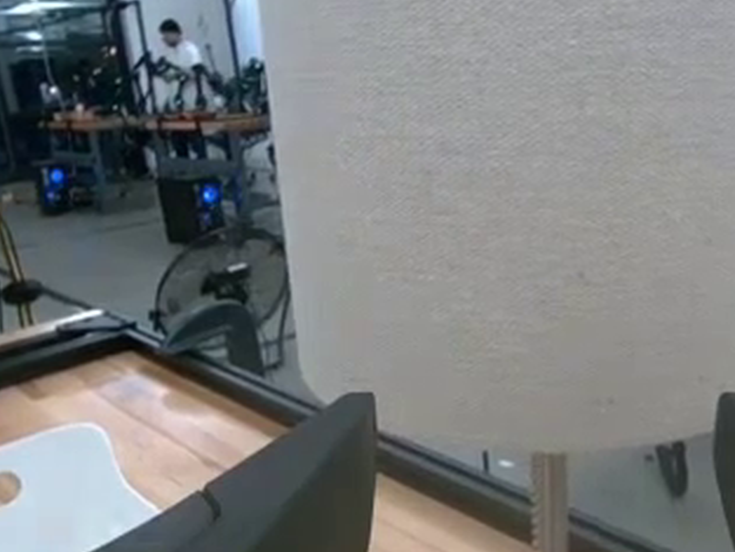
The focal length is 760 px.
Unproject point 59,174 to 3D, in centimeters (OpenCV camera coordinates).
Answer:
(-182.0, -60.7, 493.2)

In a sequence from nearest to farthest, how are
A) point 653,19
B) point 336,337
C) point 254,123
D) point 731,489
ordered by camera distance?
point 731,489 → point 653,19 → point 336,337 → point 254,123

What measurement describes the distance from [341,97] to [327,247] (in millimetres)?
38

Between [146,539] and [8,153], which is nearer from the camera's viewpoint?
[146,539]

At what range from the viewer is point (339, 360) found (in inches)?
8.21

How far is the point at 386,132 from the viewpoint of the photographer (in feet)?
0.611

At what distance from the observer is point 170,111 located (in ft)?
15.188

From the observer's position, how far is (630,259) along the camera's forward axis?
0.580 ft

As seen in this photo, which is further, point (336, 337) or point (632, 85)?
point (336, 337)

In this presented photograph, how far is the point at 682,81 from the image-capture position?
16.6 cm

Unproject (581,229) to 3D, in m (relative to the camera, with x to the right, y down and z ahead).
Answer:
(0.052, -0.011, 0.177)

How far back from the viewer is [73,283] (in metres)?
3.419

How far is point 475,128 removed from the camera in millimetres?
178

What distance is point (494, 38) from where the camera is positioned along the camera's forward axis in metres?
0.172

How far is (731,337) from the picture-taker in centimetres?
17.8

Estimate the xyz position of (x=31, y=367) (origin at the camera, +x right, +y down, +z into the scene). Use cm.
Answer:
(-29.8, 8.3, 73.6)

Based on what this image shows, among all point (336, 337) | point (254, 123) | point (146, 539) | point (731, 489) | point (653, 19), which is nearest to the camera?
point (146, 539)

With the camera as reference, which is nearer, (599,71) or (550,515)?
(599,71)

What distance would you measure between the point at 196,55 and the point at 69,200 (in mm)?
1194

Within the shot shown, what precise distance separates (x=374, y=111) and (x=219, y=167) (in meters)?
4.175

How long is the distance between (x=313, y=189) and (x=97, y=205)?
5022mm

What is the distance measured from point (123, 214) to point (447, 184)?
492.4cm

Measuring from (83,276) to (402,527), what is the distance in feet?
10.787
